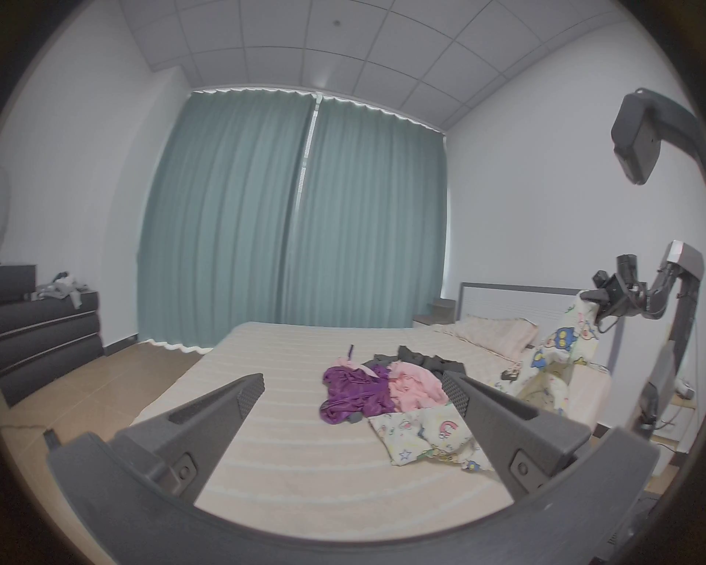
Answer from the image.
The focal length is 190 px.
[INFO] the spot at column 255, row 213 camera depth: 155.7 cm
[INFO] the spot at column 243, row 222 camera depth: 153.6 cm
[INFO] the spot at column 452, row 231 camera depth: 202.0 cm
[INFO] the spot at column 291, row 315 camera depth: 168.3 cm
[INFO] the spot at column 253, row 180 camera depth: 152.9 cm
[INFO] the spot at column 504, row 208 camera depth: 133.6 cm
